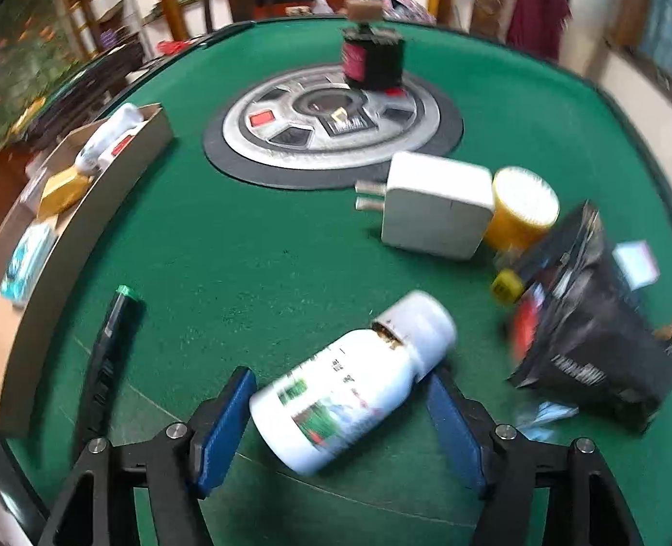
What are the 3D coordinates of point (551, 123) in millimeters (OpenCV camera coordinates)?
(229, -167, 227)

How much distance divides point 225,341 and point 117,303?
7.1 centimetres

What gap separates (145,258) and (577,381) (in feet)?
0.778

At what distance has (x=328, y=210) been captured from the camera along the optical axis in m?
0.170

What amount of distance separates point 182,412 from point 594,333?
7.03 inches

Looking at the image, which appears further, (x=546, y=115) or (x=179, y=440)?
(x=546, y=115)

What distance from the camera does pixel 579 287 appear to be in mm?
80

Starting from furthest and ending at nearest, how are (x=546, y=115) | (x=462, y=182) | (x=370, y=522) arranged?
1. (x=546, y=115)
2. (x=462, y=182)
3. (x=370, y=522)

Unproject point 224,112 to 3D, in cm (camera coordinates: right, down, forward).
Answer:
(-10.8, -15.6, 24.3)

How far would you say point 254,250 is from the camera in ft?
0.522

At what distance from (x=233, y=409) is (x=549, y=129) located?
1.127 feet

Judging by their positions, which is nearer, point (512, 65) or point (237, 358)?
point (237, 358)

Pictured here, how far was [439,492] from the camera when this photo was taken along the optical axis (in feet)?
0.309

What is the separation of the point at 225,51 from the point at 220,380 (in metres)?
0.514

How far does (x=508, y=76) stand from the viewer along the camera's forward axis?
0.933ft

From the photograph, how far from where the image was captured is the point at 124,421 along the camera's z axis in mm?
113

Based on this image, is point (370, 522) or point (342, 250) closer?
point (370, 522)

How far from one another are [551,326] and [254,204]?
6.65 inches

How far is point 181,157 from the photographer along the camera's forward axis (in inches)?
8.43

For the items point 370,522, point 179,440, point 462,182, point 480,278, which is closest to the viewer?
point 179,440

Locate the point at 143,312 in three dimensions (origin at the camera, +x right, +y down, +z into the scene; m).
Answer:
(-0.111, 0.021, 0.145)

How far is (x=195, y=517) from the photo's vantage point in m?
0.042

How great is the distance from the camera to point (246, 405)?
10.1 centimetres
